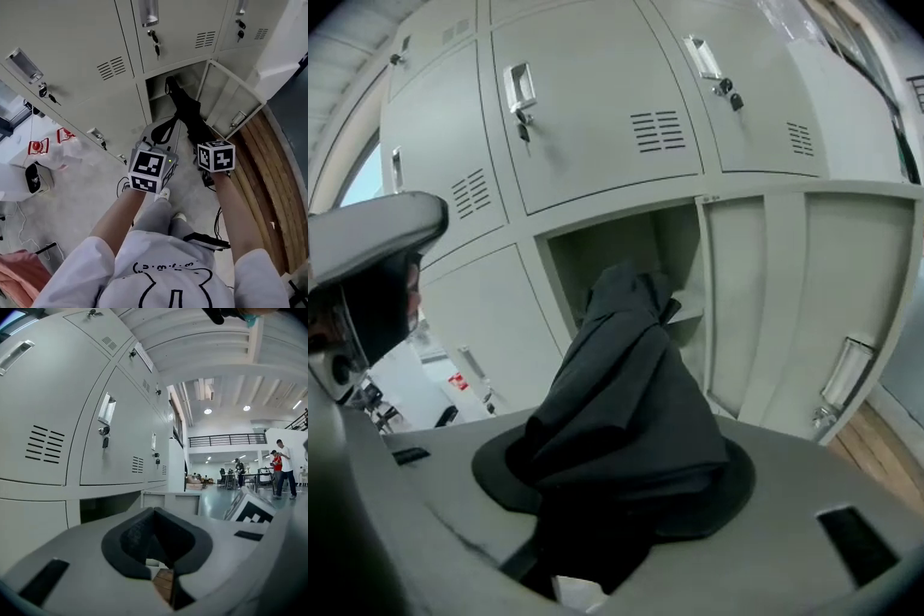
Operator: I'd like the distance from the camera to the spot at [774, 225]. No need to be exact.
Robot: 6 inches.
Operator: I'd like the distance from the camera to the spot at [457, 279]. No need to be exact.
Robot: 10 inches.
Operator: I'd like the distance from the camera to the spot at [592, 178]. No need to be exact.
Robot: 8 inches.
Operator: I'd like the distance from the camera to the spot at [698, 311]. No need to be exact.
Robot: 14 inches.
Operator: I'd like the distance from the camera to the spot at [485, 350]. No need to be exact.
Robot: 13 inches.
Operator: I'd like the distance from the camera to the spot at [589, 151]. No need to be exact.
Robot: 8 inches.
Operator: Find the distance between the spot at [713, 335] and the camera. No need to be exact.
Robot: 12 inches.
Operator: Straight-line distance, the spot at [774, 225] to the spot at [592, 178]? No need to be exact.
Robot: 9 inches.
